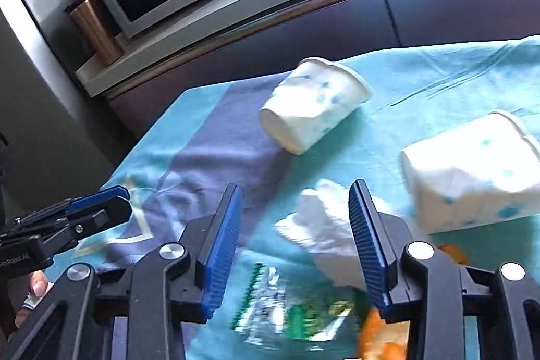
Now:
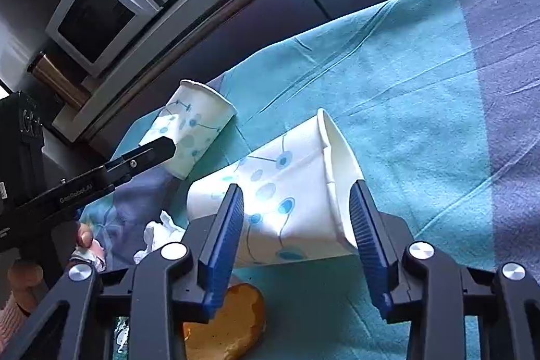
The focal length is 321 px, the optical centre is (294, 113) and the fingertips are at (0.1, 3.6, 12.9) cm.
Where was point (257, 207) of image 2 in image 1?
[479, 173]
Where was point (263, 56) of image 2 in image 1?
[385, 57]
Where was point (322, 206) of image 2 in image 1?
out of view
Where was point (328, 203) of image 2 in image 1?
out of view
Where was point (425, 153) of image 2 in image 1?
out of view
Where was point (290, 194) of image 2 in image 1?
[508, 166]
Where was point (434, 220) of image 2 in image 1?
out of view
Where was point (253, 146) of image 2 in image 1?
[395, 133]
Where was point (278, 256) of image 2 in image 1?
[496, 215]
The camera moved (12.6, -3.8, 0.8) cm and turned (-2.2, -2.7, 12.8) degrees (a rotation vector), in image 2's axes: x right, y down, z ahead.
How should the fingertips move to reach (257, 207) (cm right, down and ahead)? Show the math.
In image 1: (479, 173)
Lens distortion: too large to triangulate
Depth by eye: about 13.5 cm
Right of the camera: about -1.6 cm
Down from the camera: about 4.1 cm
From the fingertips = (right, down, depth) - fingertips = (-1.6, 4.1, 13.5) - (0.1, 3.6, 12.9) = (-1.7, 0.5, 0.6) cm
Is that point where the fingertips would close? yes
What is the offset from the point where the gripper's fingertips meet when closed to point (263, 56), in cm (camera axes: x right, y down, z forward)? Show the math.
In image 1: (385, 57)
Lens distortion: small
Without the rotation = (385, 57) rotated by (2.2, 2.7, -12.8) degrees = (386, 22)
Disparity in x = 386 - 263 = 123 px
Pixels from centre = 386 - 294 = 92 px
Depth = (focal length * move right - pixels from centre * move ahead) / disparity = (321 * 12.6 - 92 * 0.8) / 123 = (4044.6 - 73.6) / 123 = 3971 / 123 = 32.3 cm
Right of the camera: about -3.1 cm
Down from the camera: about -5.9 cm
From the fingertips = (right, down, depth) - fingertips = (-3.1, -5.9, 32.3) - (0.1, 3.6, 12.9) = (-3.2, -9.5, 19.4) cm
Is that point where the fingertips would close? no
